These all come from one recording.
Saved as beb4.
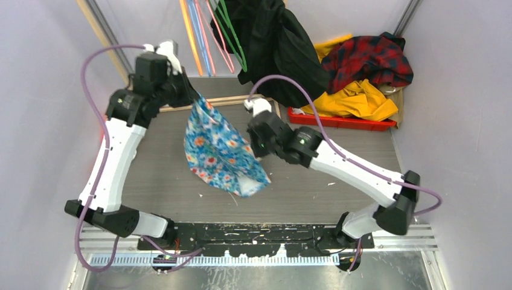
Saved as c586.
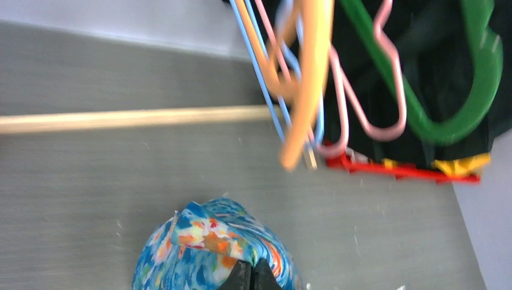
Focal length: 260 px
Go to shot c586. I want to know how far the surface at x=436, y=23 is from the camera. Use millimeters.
297
